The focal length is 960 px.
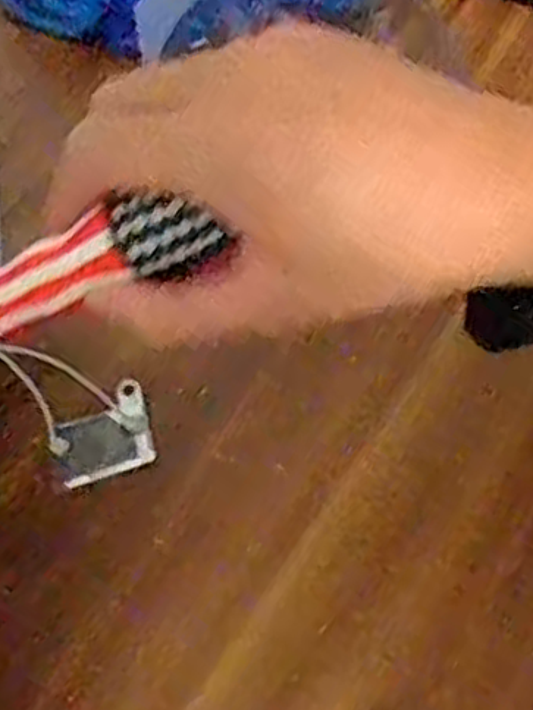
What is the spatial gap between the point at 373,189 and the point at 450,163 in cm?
2.6

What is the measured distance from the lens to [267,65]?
266mm

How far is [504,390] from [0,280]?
0.219 meters

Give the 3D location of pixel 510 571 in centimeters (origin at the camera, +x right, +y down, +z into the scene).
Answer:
(10.5, 9.3, 41.3)

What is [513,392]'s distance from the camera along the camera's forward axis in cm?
41.9

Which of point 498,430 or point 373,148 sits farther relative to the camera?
point 498,430

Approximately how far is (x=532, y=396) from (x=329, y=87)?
201 millimetres

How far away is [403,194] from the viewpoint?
270 millimetres

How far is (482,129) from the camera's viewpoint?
0.920ft

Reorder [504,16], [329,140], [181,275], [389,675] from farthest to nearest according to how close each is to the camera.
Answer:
[504,16]
[389,675]
[181,275]
[329,140]

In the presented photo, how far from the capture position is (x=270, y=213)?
270 millimetres

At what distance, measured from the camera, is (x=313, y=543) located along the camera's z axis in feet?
1.400

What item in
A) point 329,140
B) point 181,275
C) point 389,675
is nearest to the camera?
point 329,140

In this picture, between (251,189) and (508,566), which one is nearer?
(251,189)

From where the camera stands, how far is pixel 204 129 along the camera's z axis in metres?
0.268

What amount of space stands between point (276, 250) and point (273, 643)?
204 mm

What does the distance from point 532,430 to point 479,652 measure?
0.095m

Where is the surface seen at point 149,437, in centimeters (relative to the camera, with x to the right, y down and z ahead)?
(-5.3, 3.7, 45.3)

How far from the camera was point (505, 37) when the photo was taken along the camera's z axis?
561mm

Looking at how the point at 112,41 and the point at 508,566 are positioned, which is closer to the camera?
the point at 508,566

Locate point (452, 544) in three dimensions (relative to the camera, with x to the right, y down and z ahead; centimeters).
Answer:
(8.1, 8.2, 41.9)

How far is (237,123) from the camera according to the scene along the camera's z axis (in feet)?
0.867

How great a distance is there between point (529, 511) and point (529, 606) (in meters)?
0.039
